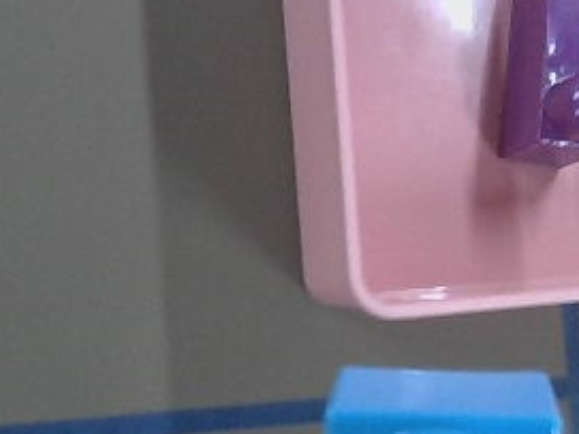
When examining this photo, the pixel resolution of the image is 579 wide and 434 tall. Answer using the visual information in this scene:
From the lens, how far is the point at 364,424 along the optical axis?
0.137m

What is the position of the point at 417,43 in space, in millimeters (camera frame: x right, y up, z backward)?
(57, 76, -441)

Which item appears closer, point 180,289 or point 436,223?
point 180,289

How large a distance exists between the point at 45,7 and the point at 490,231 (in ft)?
0.679

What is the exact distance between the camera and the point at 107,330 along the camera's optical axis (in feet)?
1.294

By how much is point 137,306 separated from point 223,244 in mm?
42

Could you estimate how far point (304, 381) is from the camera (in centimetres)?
40.9

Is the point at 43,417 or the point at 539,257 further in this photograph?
the point at 539,257

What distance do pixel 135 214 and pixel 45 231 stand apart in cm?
3.5

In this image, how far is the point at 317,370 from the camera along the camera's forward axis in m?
0.410

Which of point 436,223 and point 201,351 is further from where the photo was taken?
point 436,223

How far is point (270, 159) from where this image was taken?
41.7 centimetres

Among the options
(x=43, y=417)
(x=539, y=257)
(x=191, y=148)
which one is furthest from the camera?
(x=539, y=257)

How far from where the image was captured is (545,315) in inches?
17.23

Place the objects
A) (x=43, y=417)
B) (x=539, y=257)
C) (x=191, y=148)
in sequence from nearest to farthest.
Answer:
1. (x=43, y=417)
2. (x=191, y=148)
3. (x=539, y=257)

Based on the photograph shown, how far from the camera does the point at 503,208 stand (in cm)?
44.0

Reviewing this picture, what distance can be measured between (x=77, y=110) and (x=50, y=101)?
1.1cm

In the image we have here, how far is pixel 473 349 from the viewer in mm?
427

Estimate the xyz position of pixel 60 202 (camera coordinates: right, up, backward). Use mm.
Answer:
(-89, 5, -398)

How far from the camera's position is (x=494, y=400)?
0.459 feet

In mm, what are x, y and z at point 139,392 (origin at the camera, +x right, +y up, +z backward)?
(-59, -69, -394)

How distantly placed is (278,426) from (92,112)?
147mm

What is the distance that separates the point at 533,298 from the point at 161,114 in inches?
6.68
